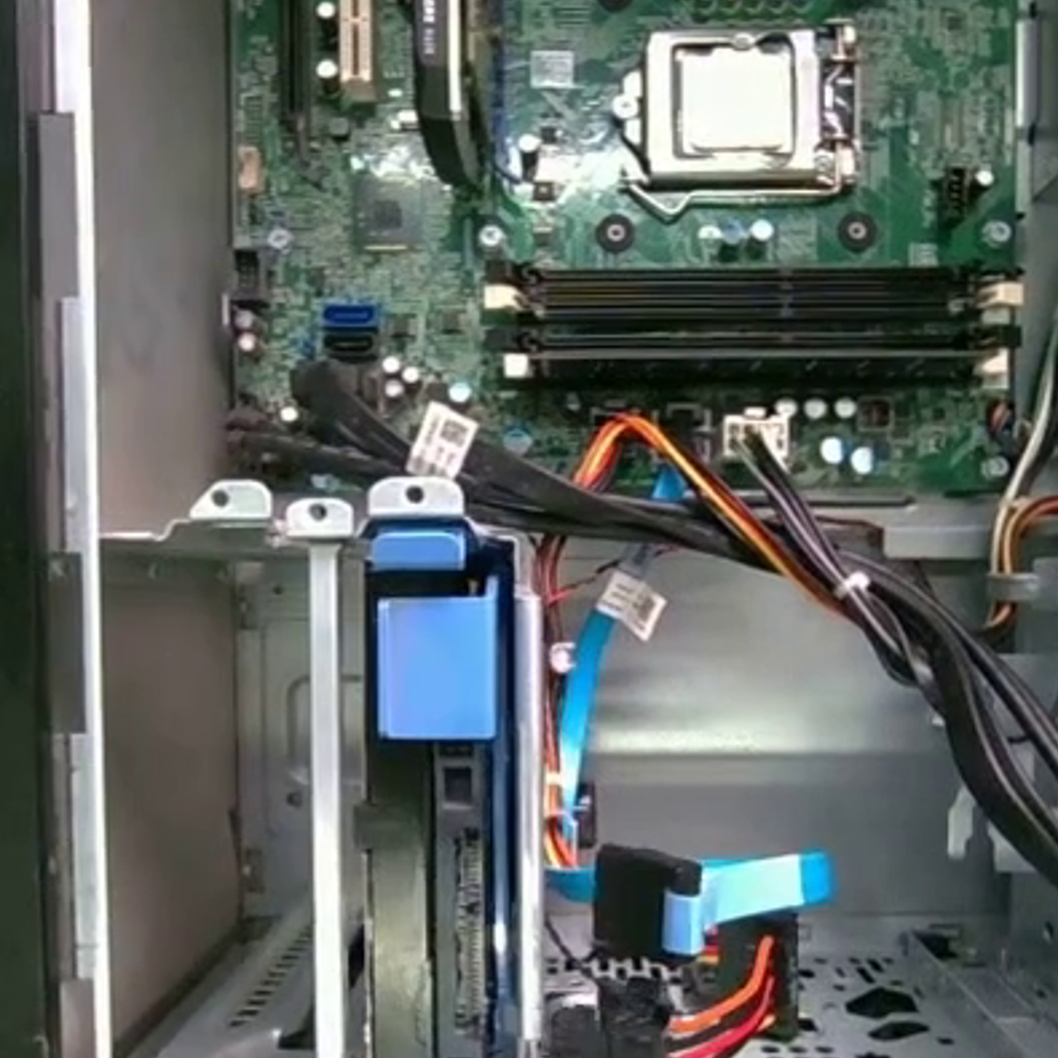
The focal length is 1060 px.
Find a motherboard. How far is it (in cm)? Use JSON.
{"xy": [711, 207], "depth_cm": 33.0}
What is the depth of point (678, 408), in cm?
31.1
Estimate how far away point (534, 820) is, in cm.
21.0
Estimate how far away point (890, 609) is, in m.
0.28
